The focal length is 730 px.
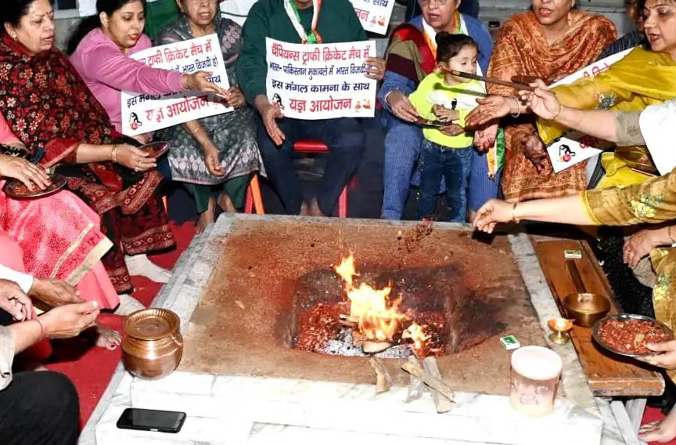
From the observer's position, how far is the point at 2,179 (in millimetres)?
3932

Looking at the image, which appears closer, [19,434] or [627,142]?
[19,434]

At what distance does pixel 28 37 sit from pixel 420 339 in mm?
2820

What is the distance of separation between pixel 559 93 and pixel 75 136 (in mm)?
2939

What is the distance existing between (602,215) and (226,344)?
186cm

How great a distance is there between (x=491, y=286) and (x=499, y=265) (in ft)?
0.65

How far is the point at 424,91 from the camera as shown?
16.0ft

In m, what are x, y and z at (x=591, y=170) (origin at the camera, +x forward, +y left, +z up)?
(5.33, -1.87, 0.38)

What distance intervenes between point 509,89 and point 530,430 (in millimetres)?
2620

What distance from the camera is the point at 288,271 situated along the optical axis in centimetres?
381

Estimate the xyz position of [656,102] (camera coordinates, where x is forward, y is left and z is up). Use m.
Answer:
(4.11, -1.82, 0.69)

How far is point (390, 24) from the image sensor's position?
800cm

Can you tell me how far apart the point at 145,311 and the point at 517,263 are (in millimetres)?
1896

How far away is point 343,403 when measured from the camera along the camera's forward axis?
9.41 feet

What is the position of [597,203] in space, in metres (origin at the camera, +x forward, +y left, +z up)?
(3.46, -1.24, 0.09)

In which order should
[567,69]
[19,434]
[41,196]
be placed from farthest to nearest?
[567,69], [41,196], [19,434]

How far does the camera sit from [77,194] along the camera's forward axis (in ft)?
14.3

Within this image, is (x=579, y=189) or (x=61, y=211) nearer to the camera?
(x=61, y=211)

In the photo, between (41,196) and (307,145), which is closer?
(41,196)

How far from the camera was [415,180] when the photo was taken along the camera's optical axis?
528cm

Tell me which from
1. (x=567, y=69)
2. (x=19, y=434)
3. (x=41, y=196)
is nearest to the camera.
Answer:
(x=19, y=434)

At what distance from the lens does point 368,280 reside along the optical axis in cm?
389

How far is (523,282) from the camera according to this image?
3647 mm
